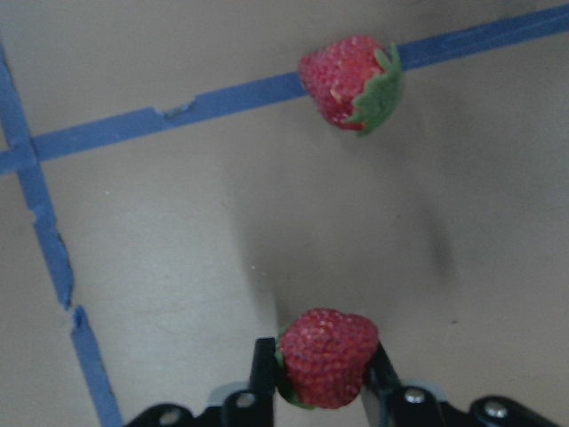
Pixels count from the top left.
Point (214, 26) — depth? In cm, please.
Somewhere near 15.6 cm.

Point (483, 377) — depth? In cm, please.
Somewhere near 17.6 cm.

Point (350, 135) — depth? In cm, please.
Somewhere near 16.2 cm.

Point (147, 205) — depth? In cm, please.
Somewhere near 16.5 cm.

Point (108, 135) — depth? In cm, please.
Somewhere near 16.1 cm.

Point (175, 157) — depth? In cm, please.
Somewhere near 16.3 cm.

